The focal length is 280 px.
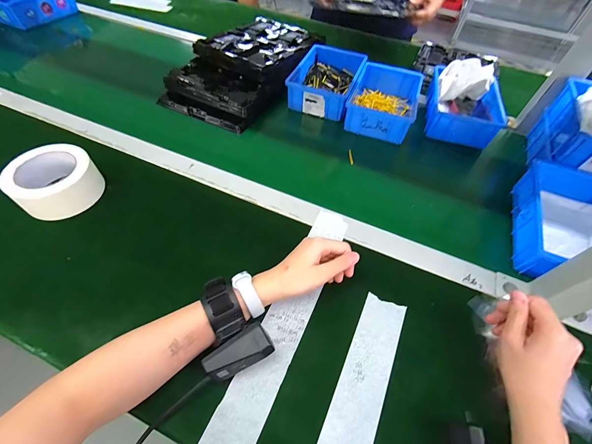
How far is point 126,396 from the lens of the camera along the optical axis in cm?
26.8

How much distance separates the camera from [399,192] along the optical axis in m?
0.721

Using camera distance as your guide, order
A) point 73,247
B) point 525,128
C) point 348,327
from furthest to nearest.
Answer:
1. point 525,128
2. point 73,247
3. point 348,327

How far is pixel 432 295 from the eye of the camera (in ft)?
1.278

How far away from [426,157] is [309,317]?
0.468 meters

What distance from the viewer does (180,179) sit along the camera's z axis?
1.405ft

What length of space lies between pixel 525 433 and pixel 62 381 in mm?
420

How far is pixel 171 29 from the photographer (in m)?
0.889

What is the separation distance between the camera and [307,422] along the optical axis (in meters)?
0.294

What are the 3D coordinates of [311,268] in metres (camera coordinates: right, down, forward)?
(0.019, 0.056, 0.342)

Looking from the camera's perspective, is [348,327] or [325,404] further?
[348,327]

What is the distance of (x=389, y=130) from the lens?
1.859 ft

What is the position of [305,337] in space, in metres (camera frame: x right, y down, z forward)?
(0.011, 0.141, 0.345)

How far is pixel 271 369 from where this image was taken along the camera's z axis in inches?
12.67

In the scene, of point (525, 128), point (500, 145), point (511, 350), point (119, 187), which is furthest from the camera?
point (500, 145)

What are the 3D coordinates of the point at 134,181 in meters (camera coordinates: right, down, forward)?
(-0.247, -0.061, 0.431)

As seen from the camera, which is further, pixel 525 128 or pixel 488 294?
pixel 525 128

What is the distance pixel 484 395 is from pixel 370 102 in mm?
558

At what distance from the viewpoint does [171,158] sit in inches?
20.26

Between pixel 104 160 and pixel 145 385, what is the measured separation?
371 millimetres

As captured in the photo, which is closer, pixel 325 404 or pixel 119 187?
pixel 325 404

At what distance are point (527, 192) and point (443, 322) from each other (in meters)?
0.270

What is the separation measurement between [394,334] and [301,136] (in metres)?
0.517
